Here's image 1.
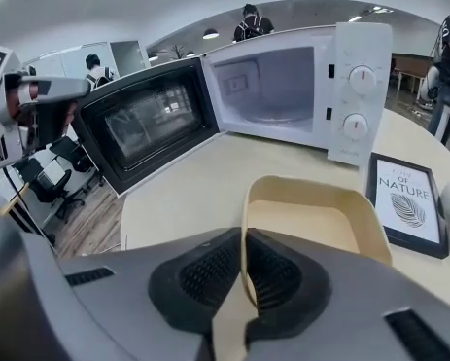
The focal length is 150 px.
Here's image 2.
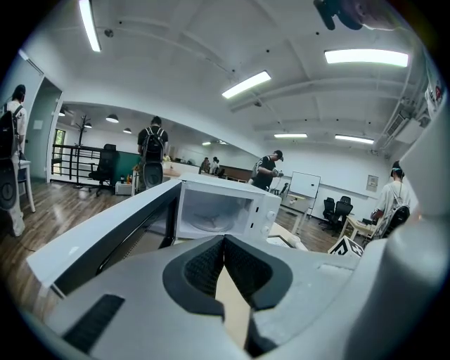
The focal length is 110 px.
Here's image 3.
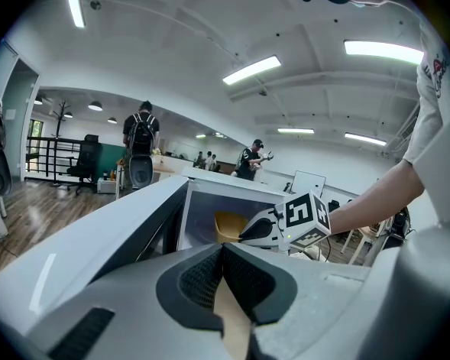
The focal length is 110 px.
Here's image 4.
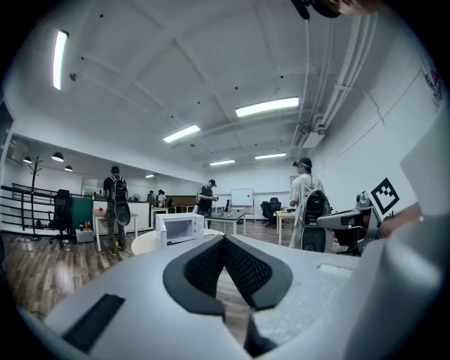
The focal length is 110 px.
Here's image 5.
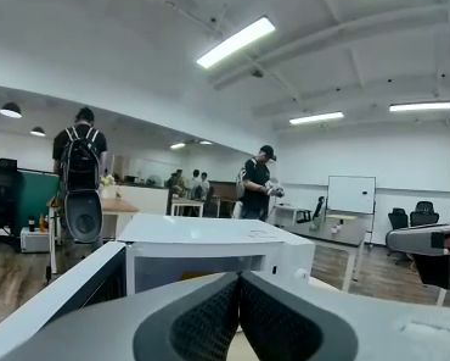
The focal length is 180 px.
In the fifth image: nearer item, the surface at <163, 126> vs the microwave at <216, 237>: The microwave at <216, 237>
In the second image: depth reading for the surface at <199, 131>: 318.6 cm
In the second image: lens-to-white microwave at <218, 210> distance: 62.4 cm
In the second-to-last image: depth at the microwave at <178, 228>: 110.5 cm
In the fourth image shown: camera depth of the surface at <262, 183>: 541.2 cm
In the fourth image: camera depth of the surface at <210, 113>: 287.7 cm
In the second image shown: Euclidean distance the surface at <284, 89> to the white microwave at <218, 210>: 331.8 cm
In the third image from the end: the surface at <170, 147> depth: 479.7 cm
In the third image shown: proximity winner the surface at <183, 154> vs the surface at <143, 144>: The surface at <143, 144>
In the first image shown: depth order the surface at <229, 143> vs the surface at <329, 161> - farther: The surface at <229, 143>
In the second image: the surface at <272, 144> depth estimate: 507.5 cm
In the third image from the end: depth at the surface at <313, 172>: 390.4 cm
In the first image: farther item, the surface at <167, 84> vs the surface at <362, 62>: The surface at <167, 84>
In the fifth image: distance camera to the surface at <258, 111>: 481.1 cm
